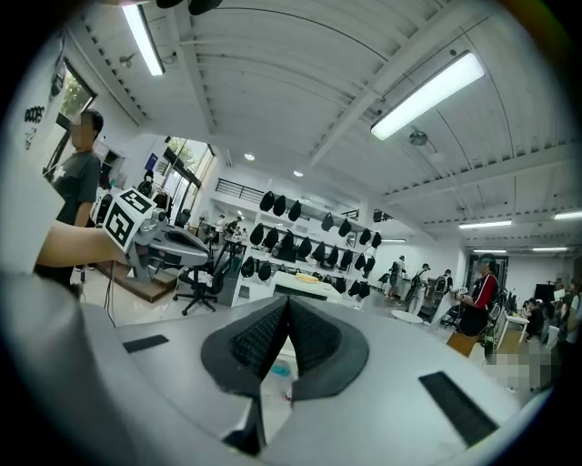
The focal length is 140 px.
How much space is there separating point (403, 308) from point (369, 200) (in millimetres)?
3578

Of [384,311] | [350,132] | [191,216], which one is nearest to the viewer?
[350,132]

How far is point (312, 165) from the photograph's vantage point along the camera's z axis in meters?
2.307

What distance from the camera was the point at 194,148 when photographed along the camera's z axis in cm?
459.0

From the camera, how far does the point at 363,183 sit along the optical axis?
2.719 m

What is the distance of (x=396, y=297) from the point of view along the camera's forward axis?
163.46 inches

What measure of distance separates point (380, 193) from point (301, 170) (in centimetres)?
193.7

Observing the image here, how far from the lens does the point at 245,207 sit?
7447 mm

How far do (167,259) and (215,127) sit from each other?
9.696ft

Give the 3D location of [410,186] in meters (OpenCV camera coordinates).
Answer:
(2.348, -0.871, 2.143)

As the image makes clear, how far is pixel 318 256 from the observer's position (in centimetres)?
181.8

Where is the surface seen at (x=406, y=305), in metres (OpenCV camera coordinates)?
(3.713, 2.432, 3.360)

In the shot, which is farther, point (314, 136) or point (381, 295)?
point (381, 295)

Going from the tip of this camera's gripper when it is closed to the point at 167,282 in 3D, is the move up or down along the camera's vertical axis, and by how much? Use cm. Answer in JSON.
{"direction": "down", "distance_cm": 72.2}

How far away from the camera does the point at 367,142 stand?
165.3 cm

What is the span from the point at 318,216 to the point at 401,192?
1.909 m

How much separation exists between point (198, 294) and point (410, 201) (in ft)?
14.973

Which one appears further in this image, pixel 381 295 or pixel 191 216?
pixel 191 216

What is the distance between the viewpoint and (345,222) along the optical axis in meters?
1.940

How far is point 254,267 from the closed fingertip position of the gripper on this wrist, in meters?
1.628

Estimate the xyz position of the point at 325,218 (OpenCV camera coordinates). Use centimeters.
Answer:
(46.7, -15.9, 187.1)

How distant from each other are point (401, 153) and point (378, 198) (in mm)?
1403

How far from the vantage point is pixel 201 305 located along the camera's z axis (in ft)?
5.680

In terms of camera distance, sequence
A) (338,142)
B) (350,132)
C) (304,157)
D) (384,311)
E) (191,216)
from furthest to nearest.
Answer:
(191,216), (384,311), (304,157), (338,142), (350,132)

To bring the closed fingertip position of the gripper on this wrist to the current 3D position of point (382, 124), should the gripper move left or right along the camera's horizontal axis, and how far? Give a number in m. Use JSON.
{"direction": "right", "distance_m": 0.889}

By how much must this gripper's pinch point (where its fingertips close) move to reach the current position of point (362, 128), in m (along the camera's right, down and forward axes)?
(0.947, -1.398, 1.353)

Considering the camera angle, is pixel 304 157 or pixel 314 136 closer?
pixel 314 136
